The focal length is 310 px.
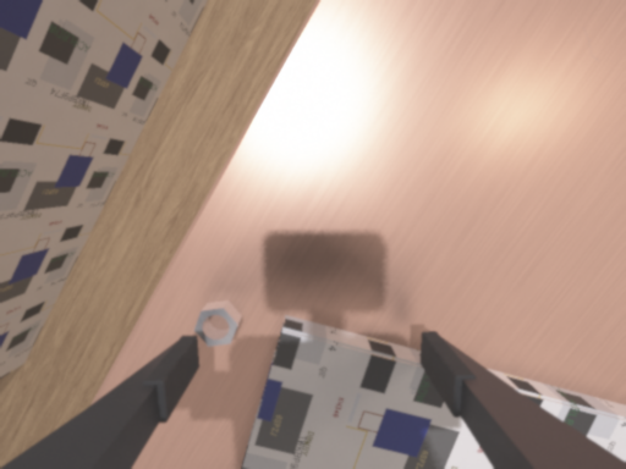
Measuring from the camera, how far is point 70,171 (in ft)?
1.899

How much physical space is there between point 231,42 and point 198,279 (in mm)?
717

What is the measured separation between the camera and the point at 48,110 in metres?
0.466

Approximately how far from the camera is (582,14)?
118 millimetres

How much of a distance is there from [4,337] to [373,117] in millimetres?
924

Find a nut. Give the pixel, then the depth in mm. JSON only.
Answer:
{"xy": [213, 332], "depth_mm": 135}

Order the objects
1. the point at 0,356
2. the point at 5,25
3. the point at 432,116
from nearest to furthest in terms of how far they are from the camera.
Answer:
the point at 432,116
the point at 5,25
the point at 0,356

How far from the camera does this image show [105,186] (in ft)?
2.323

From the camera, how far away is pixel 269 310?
0.451 ft

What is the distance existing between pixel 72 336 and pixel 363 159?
975 mm

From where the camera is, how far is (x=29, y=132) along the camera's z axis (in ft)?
1.503

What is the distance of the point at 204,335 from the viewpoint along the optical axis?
0.130 meters

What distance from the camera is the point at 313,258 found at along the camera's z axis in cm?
13.3

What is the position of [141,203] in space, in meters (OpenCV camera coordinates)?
(-0.409, -0.074, 0.746)

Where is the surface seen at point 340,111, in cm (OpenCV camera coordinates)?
(1.1, -4.8, 12.3)

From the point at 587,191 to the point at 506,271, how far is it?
0.150 feet

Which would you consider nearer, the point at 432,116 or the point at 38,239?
the point at 432,116

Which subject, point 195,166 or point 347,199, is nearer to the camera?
point 347,199
